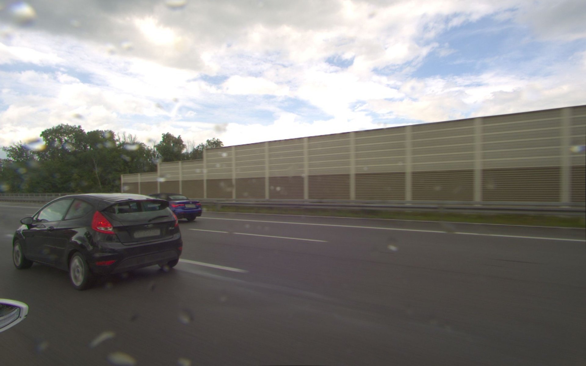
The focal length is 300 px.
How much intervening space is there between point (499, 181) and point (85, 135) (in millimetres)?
84172

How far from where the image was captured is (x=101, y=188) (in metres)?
63.5

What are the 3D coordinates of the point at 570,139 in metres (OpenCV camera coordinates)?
(14.74, -2.51, 15.90)

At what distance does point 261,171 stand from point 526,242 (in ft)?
69.5

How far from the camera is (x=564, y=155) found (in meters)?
16.1

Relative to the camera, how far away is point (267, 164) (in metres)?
26.6

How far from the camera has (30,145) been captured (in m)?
69.7

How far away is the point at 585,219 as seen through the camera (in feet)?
49.3

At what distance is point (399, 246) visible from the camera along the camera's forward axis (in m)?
8.04

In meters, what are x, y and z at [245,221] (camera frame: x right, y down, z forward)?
(-2.36, 1.55, 14.77)

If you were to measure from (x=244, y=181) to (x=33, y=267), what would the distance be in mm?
22275

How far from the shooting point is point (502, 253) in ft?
23.0

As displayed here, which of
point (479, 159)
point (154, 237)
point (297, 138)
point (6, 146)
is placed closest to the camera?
point (154, 237)

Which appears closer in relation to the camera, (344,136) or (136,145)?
(344,136)

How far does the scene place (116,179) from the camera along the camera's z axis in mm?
67406

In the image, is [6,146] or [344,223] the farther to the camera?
[6,146]

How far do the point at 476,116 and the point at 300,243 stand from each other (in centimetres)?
1526

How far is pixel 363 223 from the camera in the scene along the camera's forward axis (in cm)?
1384

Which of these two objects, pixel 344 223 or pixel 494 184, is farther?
pixel 494 184

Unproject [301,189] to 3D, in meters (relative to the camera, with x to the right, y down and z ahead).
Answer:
(0.65, 0.05, 24.71)

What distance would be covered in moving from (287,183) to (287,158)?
6.82 ft

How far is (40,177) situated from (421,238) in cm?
7492

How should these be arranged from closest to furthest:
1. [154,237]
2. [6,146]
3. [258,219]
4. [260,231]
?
[154,237], [260,231], [258,219], [6,146]
